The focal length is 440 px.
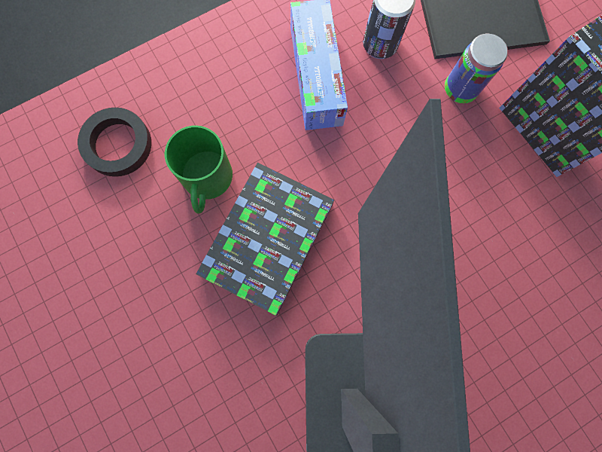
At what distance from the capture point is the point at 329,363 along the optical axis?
687 mm

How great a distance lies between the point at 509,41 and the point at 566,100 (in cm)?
22.4

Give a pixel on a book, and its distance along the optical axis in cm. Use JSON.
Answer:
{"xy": [266, 238], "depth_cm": 70.1}

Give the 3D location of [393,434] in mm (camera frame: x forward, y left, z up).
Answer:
(415, -87, -196)

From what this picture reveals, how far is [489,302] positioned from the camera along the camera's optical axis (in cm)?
72.1

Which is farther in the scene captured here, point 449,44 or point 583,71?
point 449,44

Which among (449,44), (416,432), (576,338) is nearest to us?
(416,432)

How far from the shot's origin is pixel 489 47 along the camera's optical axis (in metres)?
0.68

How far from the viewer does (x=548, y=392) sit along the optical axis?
0.69m

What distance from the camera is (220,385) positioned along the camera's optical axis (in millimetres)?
687

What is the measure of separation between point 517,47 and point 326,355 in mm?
652

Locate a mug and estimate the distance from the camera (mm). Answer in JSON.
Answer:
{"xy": [198, 162], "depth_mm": 756}

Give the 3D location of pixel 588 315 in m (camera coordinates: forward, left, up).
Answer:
(0.719, -0.468, -0.145)

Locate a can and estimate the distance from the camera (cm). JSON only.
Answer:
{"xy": [386, 26], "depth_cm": 71.5}

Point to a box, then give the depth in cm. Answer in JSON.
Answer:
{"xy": [317, 64], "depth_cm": 72.6}

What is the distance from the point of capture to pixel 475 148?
2.541 ft

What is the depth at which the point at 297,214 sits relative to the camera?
0.71 meters

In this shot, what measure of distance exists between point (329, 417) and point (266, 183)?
377mm

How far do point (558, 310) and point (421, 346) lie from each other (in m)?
0.50

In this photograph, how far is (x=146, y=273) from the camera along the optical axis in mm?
720

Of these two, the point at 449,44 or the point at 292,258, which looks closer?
the point at 292,258
